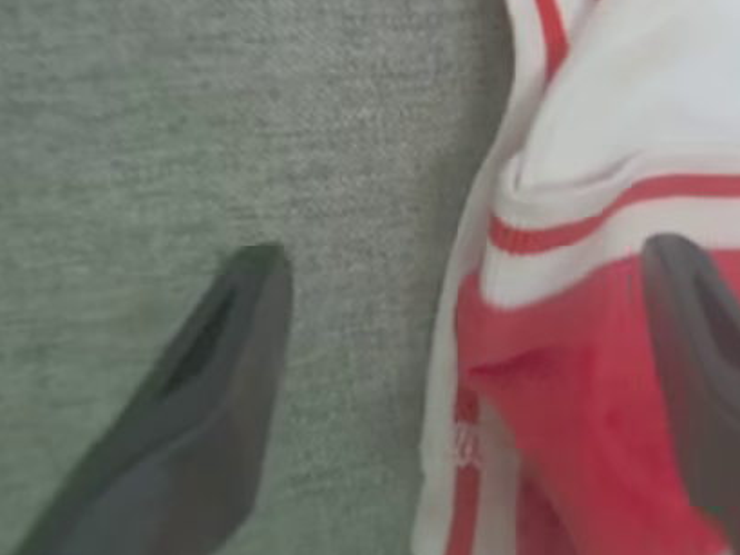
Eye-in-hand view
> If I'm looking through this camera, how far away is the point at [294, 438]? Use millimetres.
~127 mm
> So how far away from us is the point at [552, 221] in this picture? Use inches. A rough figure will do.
~5 in
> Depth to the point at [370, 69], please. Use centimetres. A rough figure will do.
~12 cm
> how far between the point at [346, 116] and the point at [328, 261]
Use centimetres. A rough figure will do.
~2 cm
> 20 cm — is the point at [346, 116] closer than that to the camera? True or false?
true
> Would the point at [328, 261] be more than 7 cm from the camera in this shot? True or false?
true
